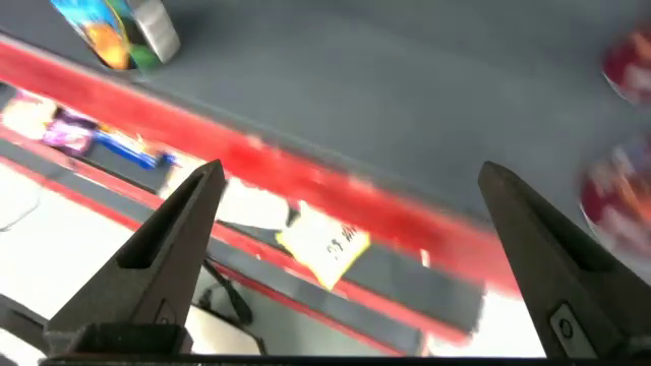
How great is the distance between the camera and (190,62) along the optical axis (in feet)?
0.838

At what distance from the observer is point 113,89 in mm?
250

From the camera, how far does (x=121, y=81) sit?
249 millimetres

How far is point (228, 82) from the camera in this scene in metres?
0.246

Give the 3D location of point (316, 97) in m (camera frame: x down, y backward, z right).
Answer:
(-0.063, -0.241, -0.006)

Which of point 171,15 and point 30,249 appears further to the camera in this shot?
point 30,249

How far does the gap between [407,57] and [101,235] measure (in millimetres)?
1257

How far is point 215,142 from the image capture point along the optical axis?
0.245 metres

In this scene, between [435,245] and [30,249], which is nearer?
[435,245]

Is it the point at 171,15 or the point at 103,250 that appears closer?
the point at 171,15

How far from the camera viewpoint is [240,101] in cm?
23.9

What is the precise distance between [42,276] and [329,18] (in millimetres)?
1358

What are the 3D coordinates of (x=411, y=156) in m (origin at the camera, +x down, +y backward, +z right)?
(-0.019, -0.221, 0.057)

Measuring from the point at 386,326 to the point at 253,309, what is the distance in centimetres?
39.8

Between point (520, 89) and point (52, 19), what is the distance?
1.257 feet

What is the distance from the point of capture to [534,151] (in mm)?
225

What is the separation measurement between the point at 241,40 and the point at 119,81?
97 mm

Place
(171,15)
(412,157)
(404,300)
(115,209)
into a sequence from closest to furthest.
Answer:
(412,157), (171,15), (404,300), (115,209)

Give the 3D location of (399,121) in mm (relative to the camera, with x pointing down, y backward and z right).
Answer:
(-44, -233, 52)

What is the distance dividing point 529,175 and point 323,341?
92.6 cm

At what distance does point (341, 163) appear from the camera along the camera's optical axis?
219 millimetres

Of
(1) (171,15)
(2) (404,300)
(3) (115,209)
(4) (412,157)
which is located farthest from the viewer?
(3) (115,209)

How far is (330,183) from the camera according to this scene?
8.91 inches
